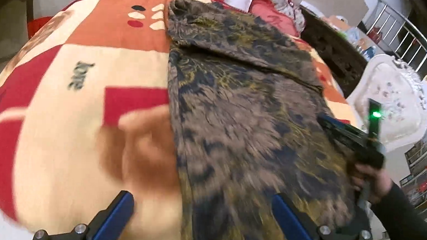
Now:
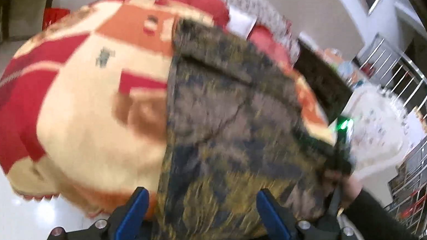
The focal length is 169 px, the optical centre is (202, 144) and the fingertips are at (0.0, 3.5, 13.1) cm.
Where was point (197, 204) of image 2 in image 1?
out of view
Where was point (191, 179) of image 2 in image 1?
[220, 233]
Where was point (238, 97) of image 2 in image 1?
[257, 91]
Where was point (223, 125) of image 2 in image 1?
[248, 139]
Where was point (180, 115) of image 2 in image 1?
[193, 141]
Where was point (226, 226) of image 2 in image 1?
out of view
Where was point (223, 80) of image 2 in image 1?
[237, 70]
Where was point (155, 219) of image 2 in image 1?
out of view
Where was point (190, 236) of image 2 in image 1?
out of view
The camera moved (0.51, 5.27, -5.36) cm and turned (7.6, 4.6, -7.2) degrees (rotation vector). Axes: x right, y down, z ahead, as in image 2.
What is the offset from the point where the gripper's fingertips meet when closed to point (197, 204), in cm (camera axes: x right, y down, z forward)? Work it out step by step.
In image 1: out of view, so can't triangulate
Depth ≈ 14.9 cm
Right of the camera ≈ -0.4 cm
Down from the camera ≈ 5.5 cm
From the fingertips = (right, down, depth) - fingertips = (-0.4, 5.5, 14.9) - (0.0, 3.5, 13.1) = (-0.4, 2.0, 1.8) cm
If I closed now, would that point be between the fingertips? no
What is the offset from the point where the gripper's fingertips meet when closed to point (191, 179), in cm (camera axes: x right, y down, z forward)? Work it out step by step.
In image 1: (220, 233)
Lens distortion: too large to triangulate
Depth ≈ 16.0 cm
Right of the camera = (x - centre x) * depth / focal length = (191 - 202) * 16.0 / 169 = -1.0 cm
Down from the camera = (y - centre y) * depth / focal length = (179 - 144) * 16.0 / 169 = 3.3 cm
From the fingertips = (right, down, depth) - fingertips = (-1.0, 3.3, 16.0) - (0.0, 3.5, 13.1) = (-1.0, -0.2, 2.9) cm
If I closed now, would that point be between the fingertips? no
